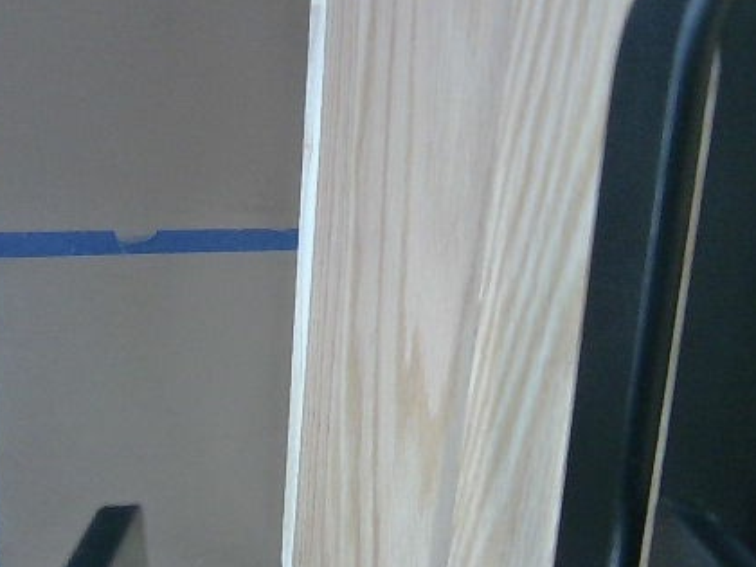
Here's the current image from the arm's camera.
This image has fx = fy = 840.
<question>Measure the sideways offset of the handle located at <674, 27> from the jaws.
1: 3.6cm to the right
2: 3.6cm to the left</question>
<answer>1</answer>
